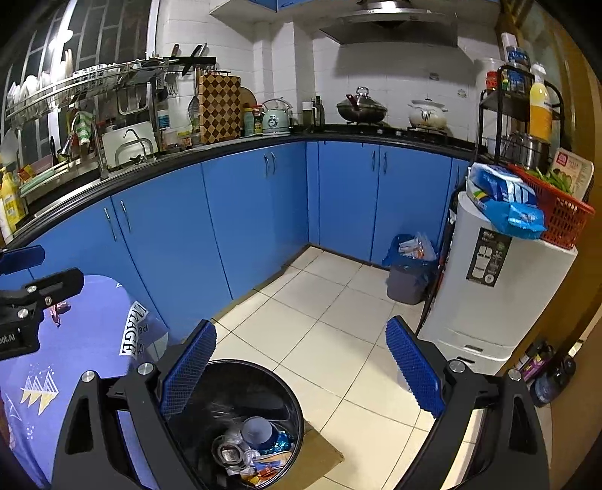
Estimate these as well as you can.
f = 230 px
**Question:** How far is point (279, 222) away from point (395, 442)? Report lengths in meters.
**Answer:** The distance is about 1.168 meters.

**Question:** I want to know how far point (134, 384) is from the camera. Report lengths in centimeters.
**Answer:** 5.5 centimeters from the camera.

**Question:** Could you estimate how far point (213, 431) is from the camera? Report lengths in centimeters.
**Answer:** It's 35.8 centimeters away.

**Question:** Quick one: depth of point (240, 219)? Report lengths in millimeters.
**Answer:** 1020 millimeters.

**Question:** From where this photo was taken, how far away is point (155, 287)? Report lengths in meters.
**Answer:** I'd estimate 0.740 meters.

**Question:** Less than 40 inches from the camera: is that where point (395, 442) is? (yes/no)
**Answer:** Yes

